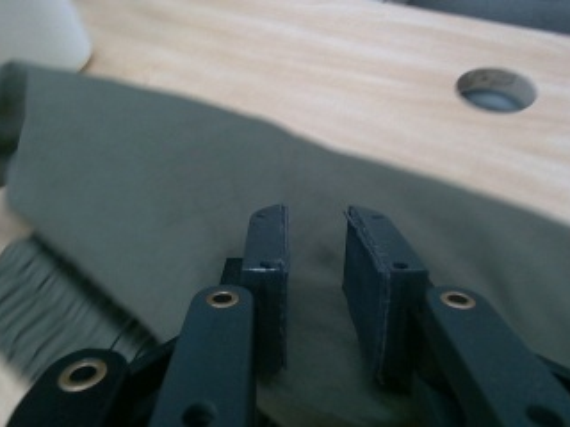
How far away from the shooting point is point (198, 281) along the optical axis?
15.3 cm

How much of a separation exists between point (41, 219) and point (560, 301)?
0.23 meters

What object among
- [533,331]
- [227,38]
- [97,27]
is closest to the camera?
[533,331]

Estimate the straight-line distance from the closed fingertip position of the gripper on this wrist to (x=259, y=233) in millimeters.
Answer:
26

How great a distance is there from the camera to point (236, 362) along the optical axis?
0.06 meters

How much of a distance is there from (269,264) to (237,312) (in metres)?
0.01

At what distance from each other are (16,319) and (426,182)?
0.682 ft

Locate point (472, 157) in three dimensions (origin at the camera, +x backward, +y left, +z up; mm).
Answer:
(-226, -110, 33)

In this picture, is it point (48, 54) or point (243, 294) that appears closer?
point (243, 294)

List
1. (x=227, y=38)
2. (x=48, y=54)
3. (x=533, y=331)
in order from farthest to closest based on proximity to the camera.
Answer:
(x=227, y=38)
(x=48, y=54)
(x=533, y=331)

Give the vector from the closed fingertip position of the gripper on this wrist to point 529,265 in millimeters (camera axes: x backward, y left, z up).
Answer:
(-53, -97, -16)

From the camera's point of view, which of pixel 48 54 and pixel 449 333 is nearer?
pixel 449 333

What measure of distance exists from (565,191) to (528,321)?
9.6 centimetres

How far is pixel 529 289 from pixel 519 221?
0.04 metres

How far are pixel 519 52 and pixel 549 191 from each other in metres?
0.13

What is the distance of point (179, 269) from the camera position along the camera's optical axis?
0.16 metres

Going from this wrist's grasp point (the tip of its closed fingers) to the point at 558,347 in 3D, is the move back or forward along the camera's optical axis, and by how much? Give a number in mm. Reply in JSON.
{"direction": "forward", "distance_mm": 25}

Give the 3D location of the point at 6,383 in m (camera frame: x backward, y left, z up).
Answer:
(-0.173, 0.126, -0.077)

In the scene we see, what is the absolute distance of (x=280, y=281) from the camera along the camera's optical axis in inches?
3.03

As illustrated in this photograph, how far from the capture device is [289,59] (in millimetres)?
306

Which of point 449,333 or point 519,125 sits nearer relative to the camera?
point 449,333

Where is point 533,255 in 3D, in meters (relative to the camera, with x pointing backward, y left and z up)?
(-0.170, -0.109, -0.018)

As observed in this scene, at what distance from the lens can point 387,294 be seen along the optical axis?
0.250 ft

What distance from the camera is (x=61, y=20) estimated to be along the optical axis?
0.956 ft

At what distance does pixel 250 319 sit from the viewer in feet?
0.21

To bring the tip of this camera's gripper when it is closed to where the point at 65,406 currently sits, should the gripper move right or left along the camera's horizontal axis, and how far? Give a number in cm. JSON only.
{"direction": "left", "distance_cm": 3.7}

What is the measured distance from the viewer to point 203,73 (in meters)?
0.31
